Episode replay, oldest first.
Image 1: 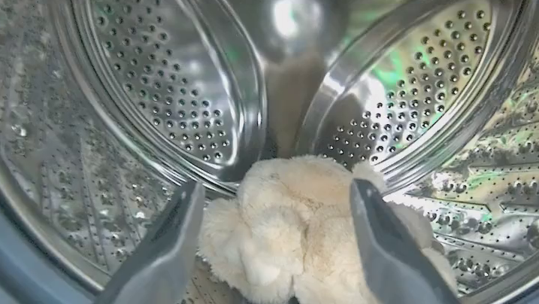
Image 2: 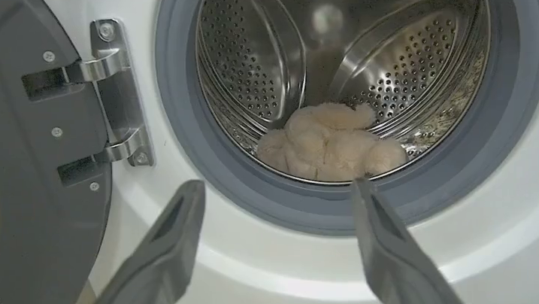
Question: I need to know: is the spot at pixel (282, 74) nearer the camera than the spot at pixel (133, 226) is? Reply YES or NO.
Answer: NO

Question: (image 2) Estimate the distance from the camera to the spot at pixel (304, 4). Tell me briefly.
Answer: Depth: 25.0 in.

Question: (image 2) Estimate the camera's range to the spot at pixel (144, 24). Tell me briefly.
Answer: The camera is 12.9 in from the spot at pixel (144, 24).

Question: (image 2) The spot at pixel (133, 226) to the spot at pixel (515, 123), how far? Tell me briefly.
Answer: My estimate is 15.6 in.

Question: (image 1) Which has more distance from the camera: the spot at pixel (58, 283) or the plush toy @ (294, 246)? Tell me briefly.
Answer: I think the plush toy @ (294, 246).

